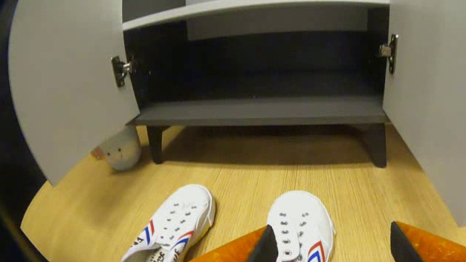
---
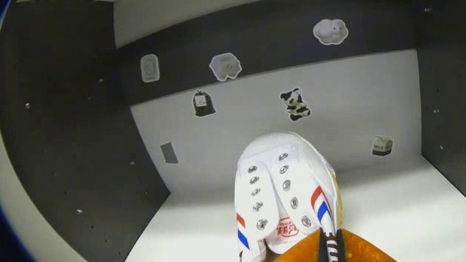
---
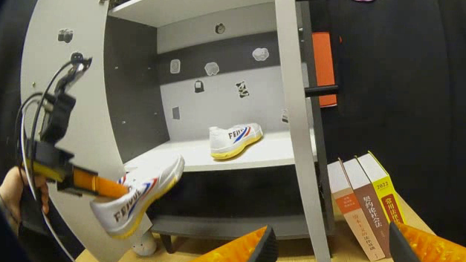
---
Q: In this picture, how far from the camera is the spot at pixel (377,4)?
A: ~65 centimeters
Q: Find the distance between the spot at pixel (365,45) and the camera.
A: ~70 centimeters
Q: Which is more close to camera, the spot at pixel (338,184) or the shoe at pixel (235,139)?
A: the spot at pixel (338,184)
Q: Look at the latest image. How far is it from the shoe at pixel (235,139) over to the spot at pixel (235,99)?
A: ~26 centimeters
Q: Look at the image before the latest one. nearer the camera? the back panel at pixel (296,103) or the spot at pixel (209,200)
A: the back panel at pixel (296,103)
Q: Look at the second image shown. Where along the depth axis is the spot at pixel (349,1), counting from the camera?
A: ~27 centimeters
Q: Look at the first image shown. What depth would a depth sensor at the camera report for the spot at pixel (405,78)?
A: ~23 centimeters
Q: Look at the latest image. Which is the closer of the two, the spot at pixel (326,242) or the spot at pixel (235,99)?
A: the spot at pixel (326,242)
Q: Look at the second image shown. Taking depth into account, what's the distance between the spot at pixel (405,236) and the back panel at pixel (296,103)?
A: ~26 centimeters
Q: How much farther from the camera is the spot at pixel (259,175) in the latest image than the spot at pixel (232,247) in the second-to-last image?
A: 52 centimeters
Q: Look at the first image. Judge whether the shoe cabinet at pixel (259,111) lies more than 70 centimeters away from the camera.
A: no
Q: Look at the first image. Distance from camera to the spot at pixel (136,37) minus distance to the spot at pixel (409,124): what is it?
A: ~21 centimeters
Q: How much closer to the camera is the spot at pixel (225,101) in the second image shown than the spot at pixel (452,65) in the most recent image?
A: 23 centimeters
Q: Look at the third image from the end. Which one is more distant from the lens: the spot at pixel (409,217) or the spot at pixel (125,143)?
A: the spot at pixel (125,143)
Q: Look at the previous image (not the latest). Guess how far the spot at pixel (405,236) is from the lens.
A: ~18 centimeters
